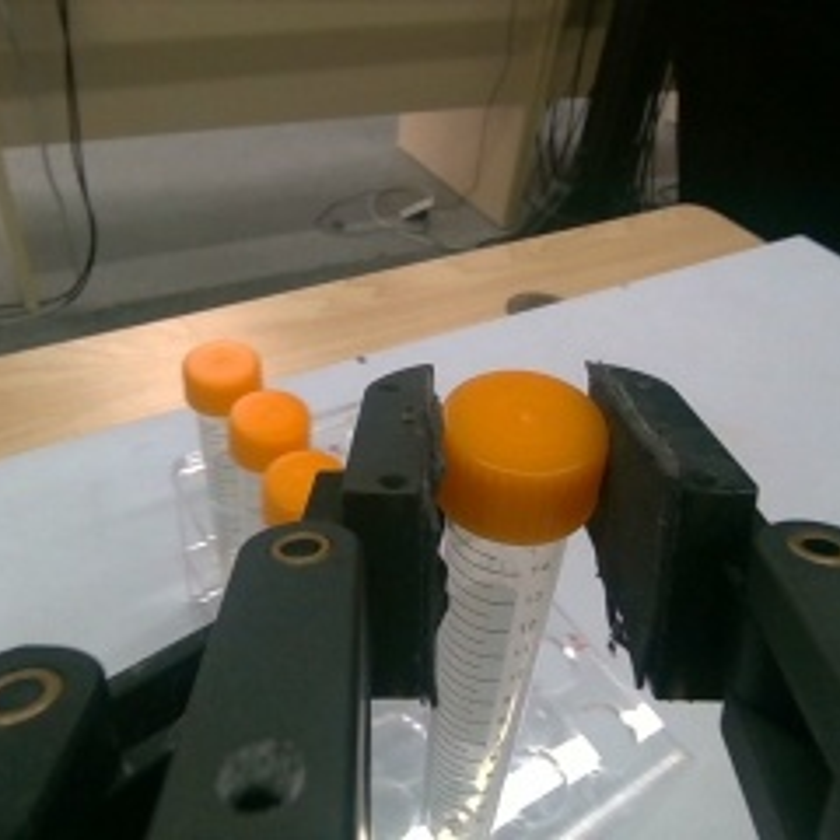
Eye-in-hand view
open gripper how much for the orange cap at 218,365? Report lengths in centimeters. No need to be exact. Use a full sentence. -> The true width of the orange cap at 218,365 is 2 centimeters.
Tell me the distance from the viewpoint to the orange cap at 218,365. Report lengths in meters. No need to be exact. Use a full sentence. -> The distance between the lens and the orange cap at 218,365 is 0.20 meters.
